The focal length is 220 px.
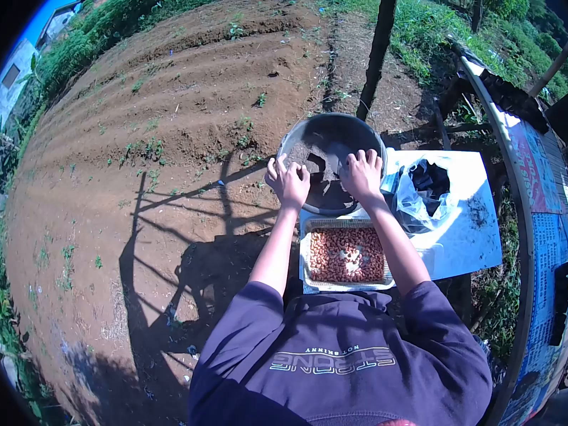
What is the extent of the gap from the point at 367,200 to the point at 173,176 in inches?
64.10

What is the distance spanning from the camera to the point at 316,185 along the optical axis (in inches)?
24.27

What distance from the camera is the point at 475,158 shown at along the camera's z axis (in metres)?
0.602

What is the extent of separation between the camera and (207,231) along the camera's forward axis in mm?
1310

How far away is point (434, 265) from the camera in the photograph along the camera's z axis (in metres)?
0.592

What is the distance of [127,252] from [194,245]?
0.651 m

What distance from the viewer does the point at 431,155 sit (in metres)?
0.569

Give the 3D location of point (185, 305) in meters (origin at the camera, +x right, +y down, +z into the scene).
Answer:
(-0.655, 0.594, 1.234)

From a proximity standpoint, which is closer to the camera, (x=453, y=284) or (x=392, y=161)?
(x=392, y=161)

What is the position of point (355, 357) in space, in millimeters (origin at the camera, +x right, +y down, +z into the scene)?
(86, 182, 220)

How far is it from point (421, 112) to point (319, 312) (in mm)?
1711

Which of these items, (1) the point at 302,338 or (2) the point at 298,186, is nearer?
(1) the point at 302,338

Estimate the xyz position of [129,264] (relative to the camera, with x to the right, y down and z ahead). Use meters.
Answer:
(-1.172, 0.367, 1.302)

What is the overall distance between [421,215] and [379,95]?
1.419m

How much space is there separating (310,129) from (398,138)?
44.58 inches

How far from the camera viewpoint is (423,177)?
576mm

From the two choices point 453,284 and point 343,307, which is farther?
point 453,284

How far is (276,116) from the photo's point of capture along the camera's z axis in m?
1.502

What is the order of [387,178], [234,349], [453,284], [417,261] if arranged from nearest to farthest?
1. [234,349]
2. [417,261]
3. [387,178]
4. [453,284]

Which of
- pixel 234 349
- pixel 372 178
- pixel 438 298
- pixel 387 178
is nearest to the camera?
pixel 234 349

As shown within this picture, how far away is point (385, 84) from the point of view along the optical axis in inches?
58.98

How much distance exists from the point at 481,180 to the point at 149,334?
6.987ft

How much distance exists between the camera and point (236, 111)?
5.144 ft
